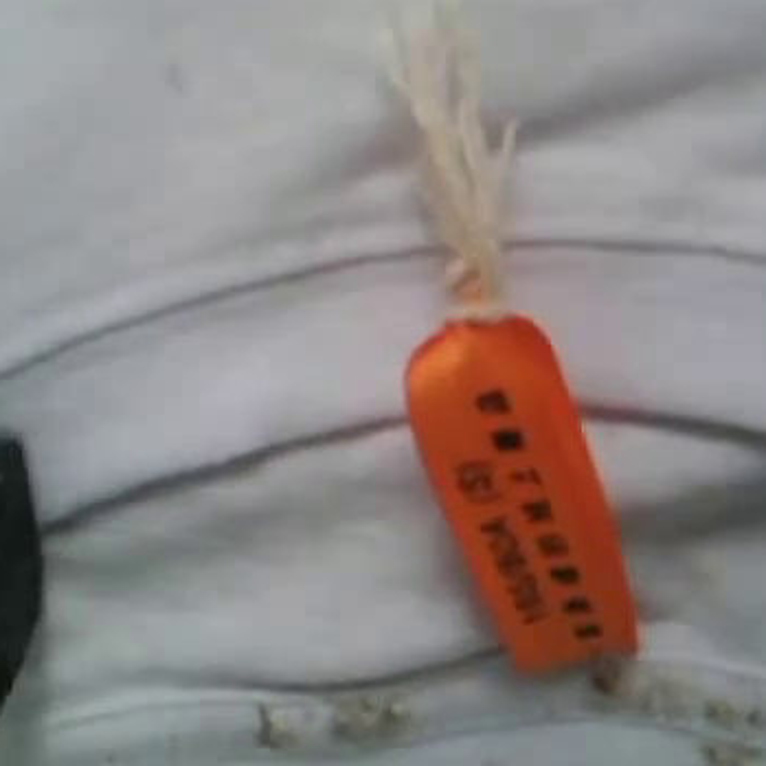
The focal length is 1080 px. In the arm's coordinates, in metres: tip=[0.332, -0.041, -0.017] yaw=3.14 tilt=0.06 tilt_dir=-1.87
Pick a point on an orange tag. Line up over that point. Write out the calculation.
Orange tag: at (523, 497)
Spot straight below the gripper: (456, 513)
Error right in the image: about 0.006 m
Error up in the image: about 0.011 m
Image right, in the arm's axes = (cos(yaw), sin(yaw)) = (cos(3.14), sin(3.14)) = (-1.000, 0.002)
Image up, in the arm's axes = (-sin(yaw), cos(yaw)) = (-0.002, -1.000)
Move = error right * image right + error up * image up = 0.006 * (-1.000, 0.002) + 0.011 * (-0.002, -1.000) = (-0.006, -0.011) m
Goal = tip + move = (0.332, -0.041) + (-0.006, -0.011) = (0.326, -0.052) m
Distance to move = sqrt((-0.006)^2 + (-0.011)^2) = 0.013 m
Lined up before the move (within 0.02 m)? 0.013 < 0.02, so yes
